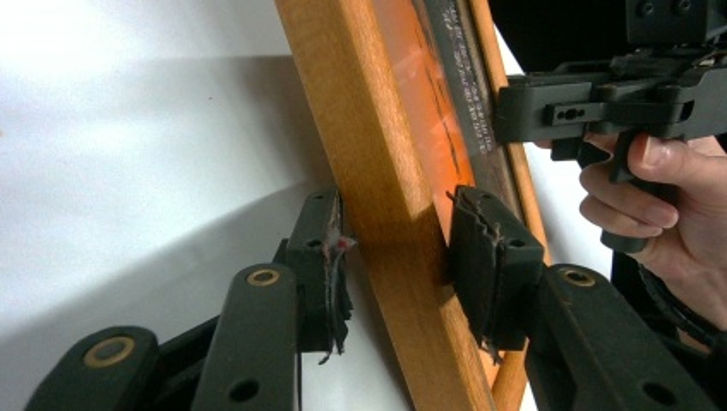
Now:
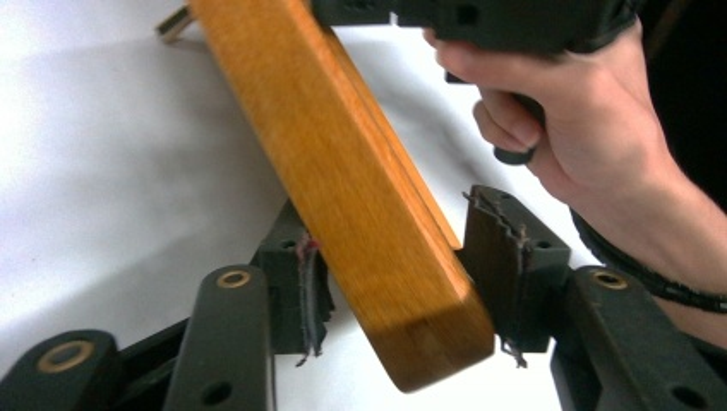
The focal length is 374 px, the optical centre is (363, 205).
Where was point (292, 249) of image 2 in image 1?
on the gripper
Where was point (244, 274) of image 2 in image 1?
on the gripper
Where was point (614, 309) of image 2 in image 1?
on the gripper
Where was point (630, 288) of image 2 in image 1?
on the gripper
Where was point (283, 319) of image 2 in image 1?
on the gripper
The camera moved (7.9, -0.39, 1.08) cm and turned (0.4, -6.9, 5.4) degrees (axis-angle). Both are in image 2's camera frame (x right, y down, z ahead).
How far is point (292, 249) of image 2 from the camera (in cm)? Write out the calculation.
Match in image 1: it moves with the camera, so can't triangulate
Depth by eye ≈ 7.7 cm
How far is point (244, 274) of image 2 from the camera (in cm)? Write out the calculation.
Match in image 1: it moves with the camera, so can't triangulate
Depth by eye ≈ 7.1 cm
